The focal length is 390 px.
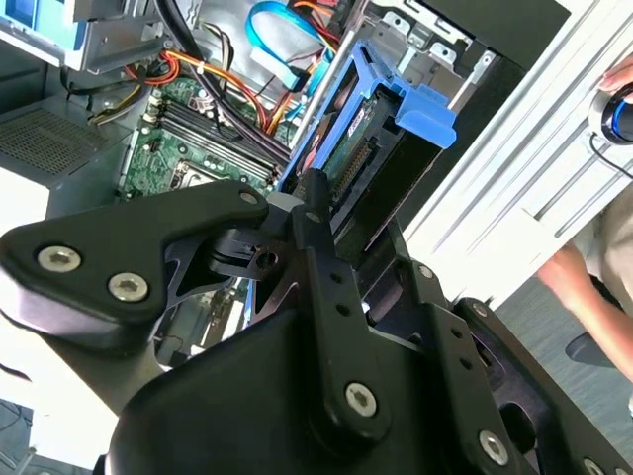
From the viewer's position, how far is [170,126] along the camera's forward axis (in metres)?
0.417

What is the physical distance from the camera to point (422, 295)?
0.110 m

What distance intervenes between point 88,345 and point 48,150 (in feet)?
1.160

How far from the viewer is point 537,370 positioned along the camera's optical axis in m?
0.101

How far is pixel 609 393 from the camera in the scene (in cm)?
190.0

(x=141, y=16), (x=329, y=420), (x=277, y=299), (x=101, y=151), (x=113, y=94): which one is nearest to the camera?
(x=329, y=420)

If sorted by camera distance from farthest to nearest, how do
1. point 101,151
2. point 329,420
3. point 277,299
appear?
point 101,151
point 277,299
point 329,420

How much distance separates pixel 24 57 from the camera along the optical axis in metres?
0.365

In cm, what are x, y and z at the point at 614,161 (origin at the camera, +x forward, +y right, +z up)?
(43.1, 33.3, 8.2)

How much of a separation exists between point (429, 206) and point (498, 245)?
11.0 centimetres

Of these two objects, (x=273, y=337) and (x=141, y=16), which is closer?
(x=273, y=337)

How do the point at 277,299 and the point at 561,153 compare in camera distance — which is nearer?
the point at 277,299

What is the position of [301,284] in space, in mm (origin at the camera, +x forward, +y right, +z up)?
(91, -3, -11)

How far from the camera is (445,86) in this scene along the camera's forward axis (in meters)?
0.332

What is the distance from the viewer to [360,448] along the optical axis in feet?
0.199

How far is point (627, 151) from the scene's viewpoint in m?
0.424

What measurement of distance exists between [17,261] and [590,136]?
501 millimetres

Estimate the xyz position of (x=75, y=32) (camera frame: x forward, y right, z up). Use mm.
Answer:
(236, -146, 124)

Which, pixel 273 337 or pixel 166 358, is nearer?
pixel 273 337

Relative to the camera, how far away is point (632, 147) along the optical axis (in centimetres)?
42.0

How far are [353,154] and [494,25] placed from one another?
15.2cm

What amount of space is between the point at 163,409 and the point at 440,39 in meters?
0.254
